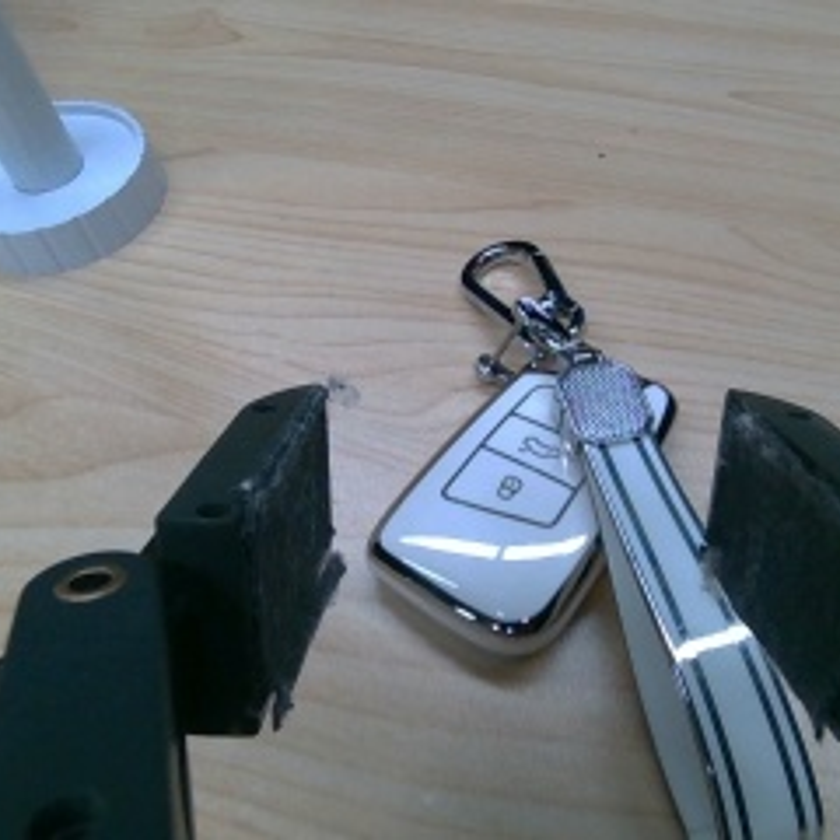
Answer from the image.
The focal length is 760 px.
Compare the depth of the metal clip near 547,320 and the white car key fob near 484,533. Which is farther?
The metal clip

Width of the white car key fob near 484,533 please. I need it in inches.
1.6 inches

